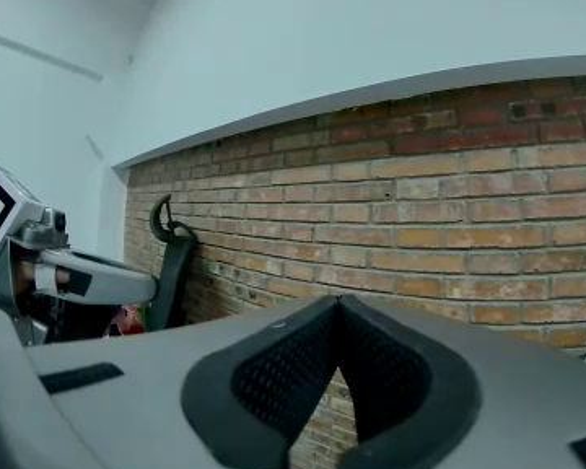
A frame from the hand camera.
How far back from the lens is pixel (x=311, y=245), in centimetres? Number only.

75.6

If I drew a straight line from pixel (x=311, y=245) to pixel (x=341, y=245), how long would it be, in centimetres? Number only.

9.9

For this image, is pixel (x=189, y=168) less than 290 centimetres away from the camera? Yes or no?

yes

